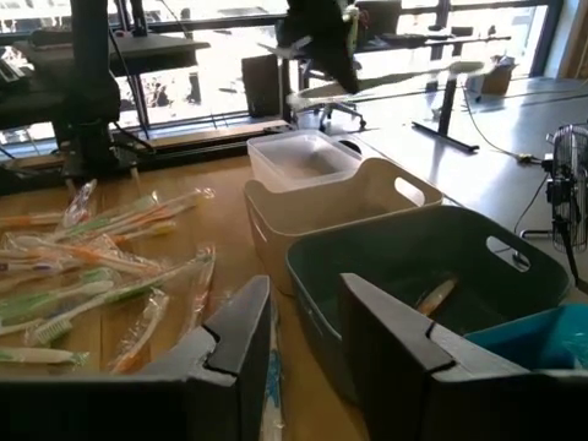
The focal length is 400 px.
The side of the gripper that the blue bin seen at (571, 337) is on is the right.
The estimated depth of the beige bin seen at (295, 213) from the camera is 0.512m.
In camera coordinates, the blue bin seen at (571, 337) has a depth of 0.295m.
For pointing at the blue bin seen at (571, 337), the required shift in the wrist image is down.
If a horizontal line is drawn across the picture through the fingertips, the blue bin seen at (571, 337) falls below it.
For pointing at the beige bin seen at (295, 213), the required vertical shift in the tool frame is down.
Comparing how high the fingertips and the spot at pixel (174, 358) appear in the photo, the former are higher.
